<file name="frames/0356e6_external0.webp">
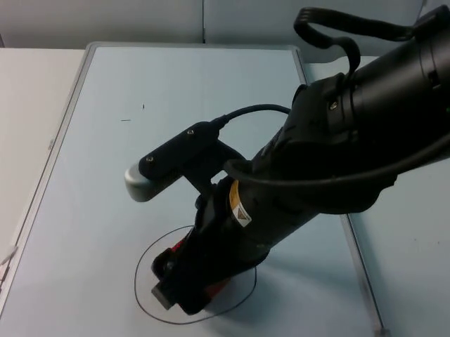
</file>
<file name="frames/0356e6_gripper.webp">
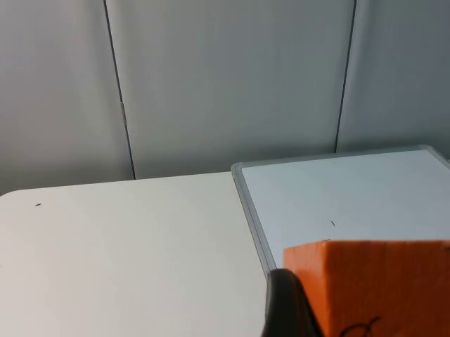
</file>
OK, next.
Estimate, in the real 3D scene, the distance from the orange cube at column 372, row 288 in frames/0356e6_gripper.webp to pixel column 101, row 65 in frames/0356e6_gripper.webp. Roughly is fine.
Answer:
713 mm.
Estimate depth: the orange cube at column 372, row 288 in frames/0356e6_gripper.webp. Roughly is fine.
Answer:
99 mm.
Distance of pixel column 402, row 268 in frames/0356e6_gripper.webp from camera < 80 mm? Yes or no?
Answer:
No.
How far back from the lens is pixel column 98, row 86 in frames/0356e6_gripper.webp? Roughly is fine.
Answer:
754 mm.
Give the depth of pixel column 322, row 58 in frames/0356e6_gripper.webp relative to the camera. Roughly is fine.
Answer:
760 mm.
